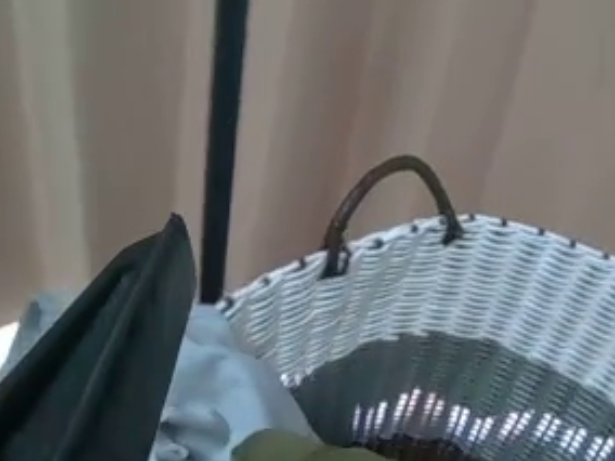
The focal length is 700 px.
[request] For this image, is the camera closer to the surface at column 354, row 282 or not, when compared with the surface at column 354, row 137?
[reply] yep
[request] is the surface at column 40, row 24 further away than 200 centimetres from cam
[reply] nope
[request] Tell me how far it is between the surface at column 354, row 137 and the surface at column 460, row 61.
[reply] 14.5 centimetres or so.
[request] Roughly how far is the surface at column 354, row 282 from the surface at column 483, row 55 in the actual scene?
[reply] ~34.0 centimetres
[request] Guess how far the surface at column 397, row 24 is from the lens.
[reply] It's 74.0 centimetres away.
